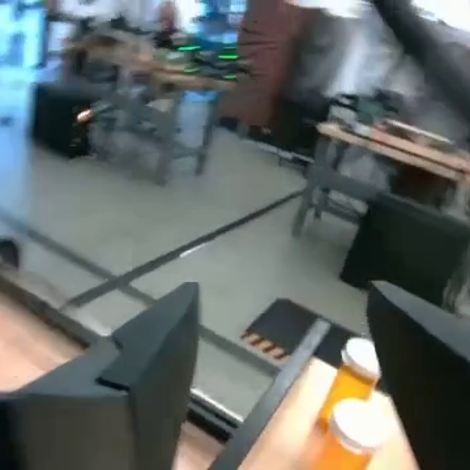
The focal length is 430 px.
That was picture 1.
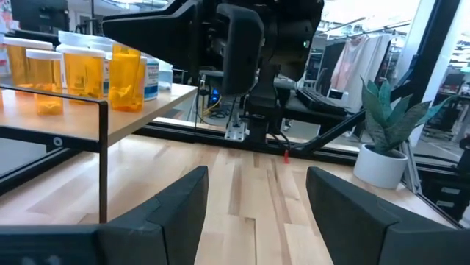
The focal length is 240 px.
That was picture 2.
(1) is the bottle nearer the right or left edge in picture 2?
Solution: Left
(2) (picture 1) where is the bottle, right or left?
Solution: Right
